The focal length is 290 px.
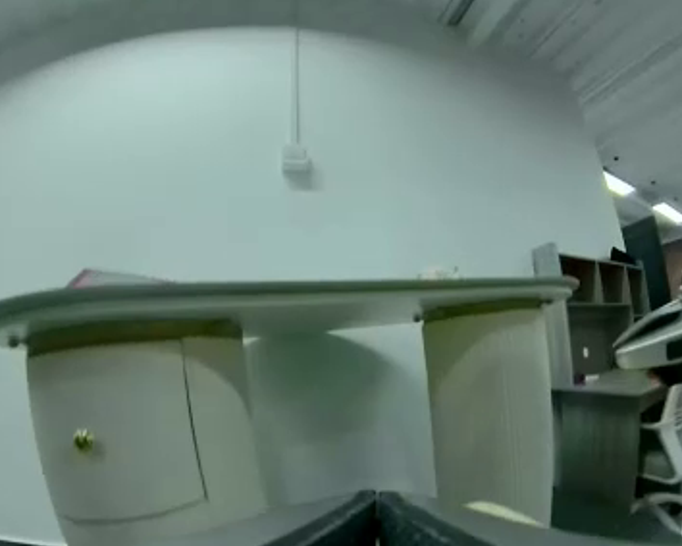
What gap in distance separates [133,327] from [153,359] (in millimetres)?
49

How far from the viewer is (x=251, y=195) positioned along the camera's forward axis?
970mm

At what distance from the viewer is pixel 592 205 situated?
54.39 inches

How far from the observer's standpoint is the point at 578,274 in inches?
44.88

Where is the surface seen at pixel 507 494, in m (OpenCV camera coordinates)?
(0.332, 0.432, 0.409)

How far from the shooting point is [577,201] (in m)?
1.346

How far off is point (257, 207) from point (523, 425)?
0.951 meters

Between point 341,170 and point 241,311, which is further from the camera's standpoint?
point 341,170

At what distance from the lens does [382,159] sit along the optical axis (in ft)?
3.662

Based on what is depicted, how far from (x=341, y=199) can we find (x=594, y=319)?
1.320 m

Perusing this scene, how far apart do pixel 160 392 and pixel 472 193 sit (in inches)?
48.87

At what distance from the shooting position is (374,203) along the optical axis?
105.0 cm

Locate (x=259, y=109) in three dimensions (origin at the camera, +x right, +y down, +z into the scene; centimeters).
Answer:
(-31.1, -62.4, 108.3)

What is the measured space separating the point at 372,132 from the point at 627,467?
1.568 metres

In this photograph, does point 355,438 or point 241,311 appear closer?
point 241,311

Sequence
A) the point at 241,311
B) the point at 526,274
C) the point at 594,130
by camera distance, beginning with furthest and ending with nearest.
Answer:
the point at 594,130 > the point at 526,274 > the point at 241,311

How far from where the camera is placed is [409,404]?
0.864m

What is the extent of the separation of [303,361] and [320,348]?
0.220ft

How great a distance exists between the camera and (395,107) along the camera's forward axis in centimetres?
121.8

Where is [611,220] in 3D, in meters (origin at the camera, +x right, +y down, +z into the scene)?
(1.637, -0.430, 1.402)

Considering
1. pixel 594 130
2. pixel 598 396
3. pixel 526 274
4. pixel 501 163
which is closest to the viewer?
pixel 598 396

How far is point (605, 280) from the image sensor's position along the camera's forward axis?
1.150 m

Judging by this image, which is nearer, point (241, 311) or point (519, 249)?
point (241, 311)
